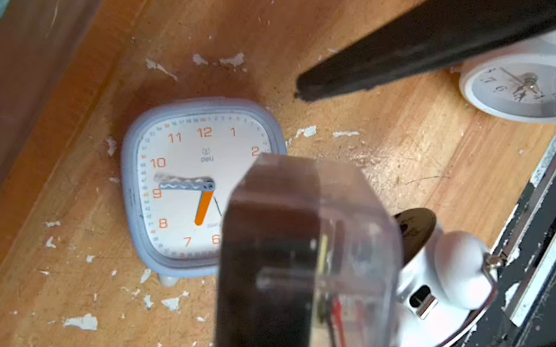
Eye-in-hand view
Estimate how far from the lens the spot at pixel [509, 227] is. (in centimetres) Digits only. 30.8
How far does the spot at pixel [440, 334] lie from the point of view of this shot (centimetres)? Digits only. 18.5
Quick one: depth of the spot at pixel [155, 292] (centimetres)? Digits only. 24.8
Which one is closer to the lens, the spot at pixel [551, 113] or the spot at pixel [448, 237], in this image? spot at pixel [448, 237]
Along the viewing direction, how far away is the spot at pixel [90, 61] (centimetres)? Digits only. 21.3
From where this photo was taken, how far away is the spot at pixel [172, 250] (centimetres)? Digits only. 22.4
